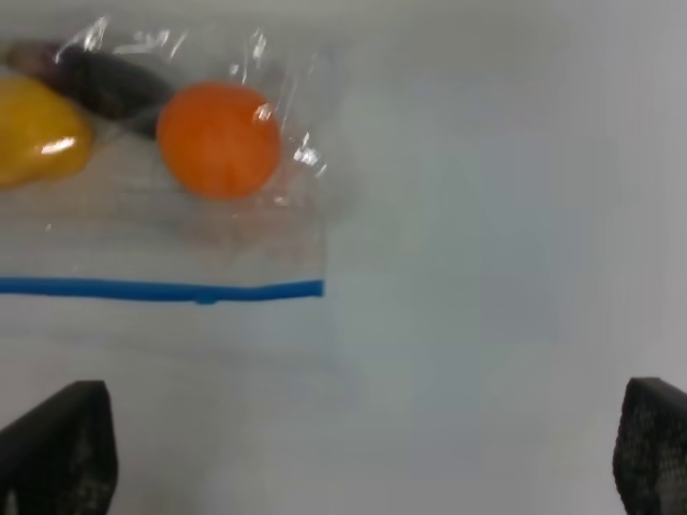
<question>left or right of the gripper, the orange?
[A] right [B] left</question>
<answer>[B]</answer>
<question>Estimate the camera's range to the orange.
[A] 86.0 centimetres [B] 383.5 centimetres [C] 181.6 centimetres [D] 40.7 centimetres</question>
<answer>[D]</answer>
